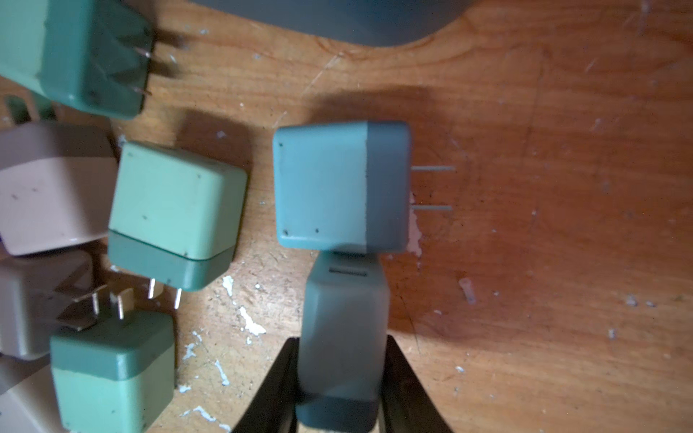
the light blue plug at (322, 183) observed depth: 8.0 cm
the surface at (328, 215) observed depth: 8.1 cm
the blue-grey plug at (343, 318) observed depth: 6.9 cm
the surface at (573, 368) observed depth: 10.5 cm
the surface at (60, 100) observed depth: 9.0 cm
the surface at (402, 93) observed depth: 9.7 cm
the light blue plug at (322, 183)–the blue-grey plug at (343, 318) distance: 3.9 cm
